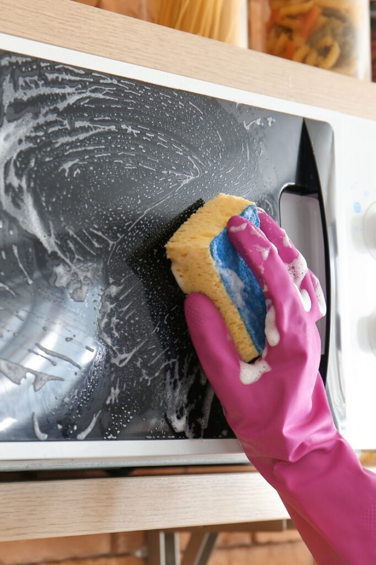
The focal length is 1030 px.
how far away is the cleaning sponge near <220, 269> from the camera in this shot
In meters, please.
0.677 meters
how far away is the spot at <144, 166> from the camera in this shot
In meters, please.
0.701 meters
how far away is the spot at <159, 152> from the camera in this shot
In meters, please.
0.709 meters
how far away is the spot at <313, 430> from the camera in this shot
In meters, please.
0.688 meters
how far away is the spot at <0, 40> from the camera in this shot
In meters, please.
0.658 meters
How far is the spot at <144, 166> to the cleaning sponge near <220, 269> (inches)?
3.5 inches
